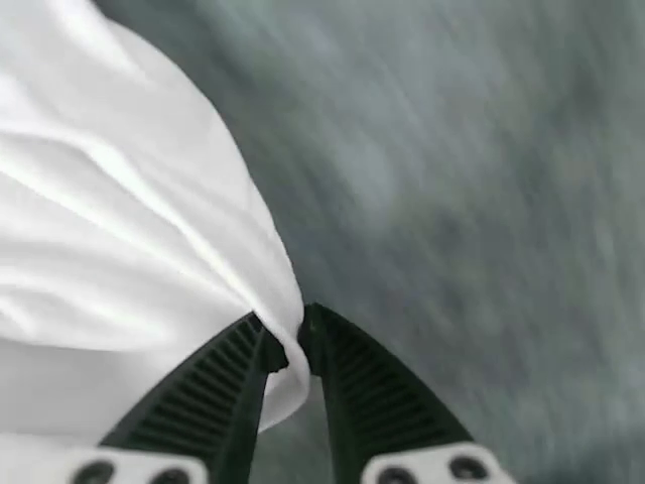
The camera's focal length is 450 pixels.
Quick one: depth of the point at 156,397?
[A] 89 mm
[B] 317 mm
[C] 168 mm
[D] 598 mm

A

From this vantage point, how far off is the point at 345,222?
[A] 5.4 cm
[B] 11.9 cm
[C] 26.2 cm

B

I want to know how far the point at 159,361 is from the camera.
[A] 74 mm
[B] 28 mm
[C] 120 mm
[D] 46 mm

C

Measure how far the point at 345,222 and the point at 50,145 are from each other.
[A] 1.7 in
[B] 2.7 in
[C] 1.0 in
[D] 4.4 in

B

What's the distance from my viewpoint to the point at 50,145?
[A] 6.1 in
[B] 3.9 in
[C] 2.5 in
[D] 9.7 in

B

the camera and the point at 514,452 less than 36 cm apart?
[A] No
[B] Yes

B

